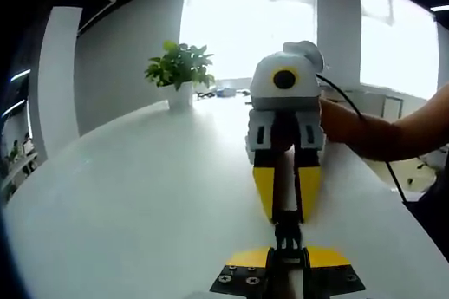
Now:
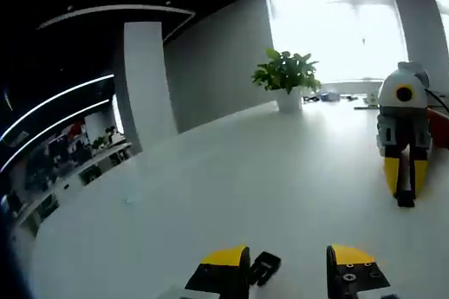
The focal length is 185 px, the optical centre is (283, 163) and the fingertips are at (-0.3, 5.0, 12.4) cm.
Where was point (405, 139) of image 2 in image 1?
[284, 140]
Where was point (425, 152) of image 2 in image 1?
[315, 154]
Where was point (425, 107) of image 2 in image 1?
[316, 96]
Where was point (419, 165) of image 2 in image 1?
[305, 175]
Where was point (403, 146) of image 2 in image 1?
[285, 147]
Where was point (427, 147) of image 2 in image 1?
[319, 148]
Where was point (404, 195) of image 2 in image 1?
[287, 218]
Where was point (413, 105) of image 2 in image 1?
[296, 93]
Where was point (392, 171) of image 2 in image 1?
[265, 185]
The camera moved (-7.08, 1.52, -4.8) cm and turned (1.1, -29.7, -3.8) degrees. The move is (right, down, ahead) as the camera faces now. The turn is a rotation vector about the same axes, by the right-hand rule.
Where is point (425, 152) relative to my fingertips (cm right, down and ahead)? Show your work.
Match in image 1: (315, 154)
Lens distortion: too large to triangulate
Depth ≈ 19.0 cm
Right of the camera ≈ 18.6 cm
Down from the camera ≈ -1.5 cm
Offset = (right, down, depth) − fingertips = (18.6, -1.5, 19.0) − (-0.3, 5.0, 12.4) = (18.9, -6.5, 6.6) cm
Between the fingers? no
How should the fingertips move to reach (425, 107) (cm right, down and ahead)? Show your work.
Match in image 1: (316, 96)
Lens distortion: too large to triangulate
Depth ≈ 19.9 cm
Right of the camera ≈ 20.4 cm
Down from the camera ≈ -8.1 cm
Offset = (right, down, depth) − fingertips = (20.4, -8.1, 19.9) − (-0.3, 5.0, 12.4) = (20.7, -13.1, 7.5) cm
Between the fingers? no
